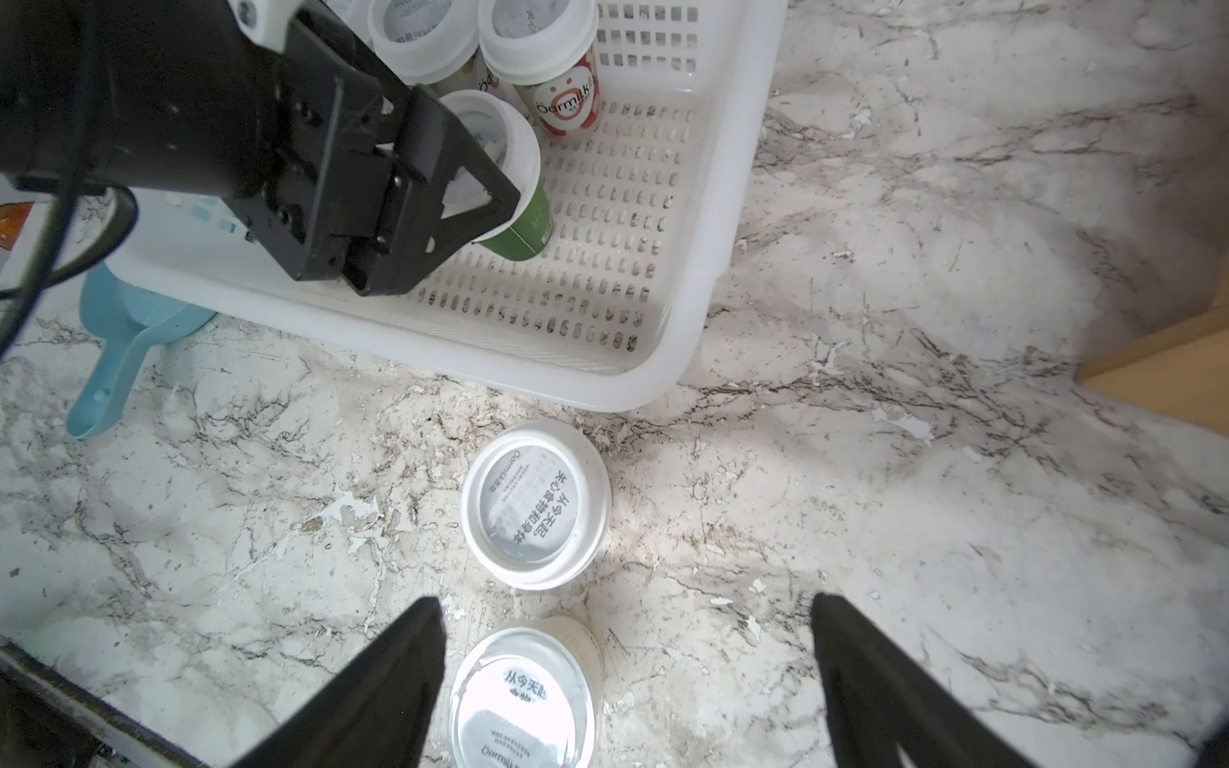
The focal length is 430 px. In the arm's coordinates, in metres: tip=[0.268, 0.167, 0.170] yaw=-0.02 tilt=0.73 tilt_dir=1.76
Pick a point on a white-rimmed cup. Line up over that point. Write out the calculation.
White-rimmed cup: pixel (535, 506)
Spot straight below the gripper: (671, 547)
Gap right in the image ≈ -0.059 m
Gap up in the image ≈ 0.022 m
Image right, in the arm's axes = (cos(yaw), sin(yaw)) = (cos(-0.02), sin(-0.02)) = (1.000, -0.020)
Image up, in the arm's axes = (-sin(yaw), cos(yaw)) = (0.020, 1.000)
Move = gap right × image right + gap up × image up = -0.059 × (1.000, -0.020) + 0.022 × (0.020, 1.000) = (-0.059, 0.023) m
New position = tip + move = (0.268, 0.167) + (-0.059, 0.023) = (0.209, 0.190) m
Length of the move = √((-0.059)² + 0.023²) = 0.063 m
Lined up before the move (within 0.02 m)? 0.063 ≥ 0.02, so no
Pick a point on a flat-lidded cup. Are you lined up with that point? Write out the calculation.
Flat-lidded cup: pixel (522, 698)
Spot straight below the gripper: (671, 547)
Gap right in the image ≈ -0.066 m
Gap up in the image ≈ -0.058 m
Image right, in the arm's axes = (cos(yaw), sin(yaw)) = (cos(-0.02), sin(-0.02)) = (1.000, -0.020)
Image up, in the arm's axes = (-sin(yaw), cos(yaw)) = (0.020, 1.000)
Move = gap right × image right + gap up × image up = -0.066 × (1.000, -0.020) + (-0.058) × (0.020, 1.000) = (-0.067, -0.057) m
New position = tip + move = (0.268, 0.167) + (-0.067, -0.057) = (0.201, 0.110) m
Length of the move = √((-0.067)² + (-0.057)²) = 0.088 m
Lined up (within 0.02 m)? 0.088 ≥ 0.02, so no
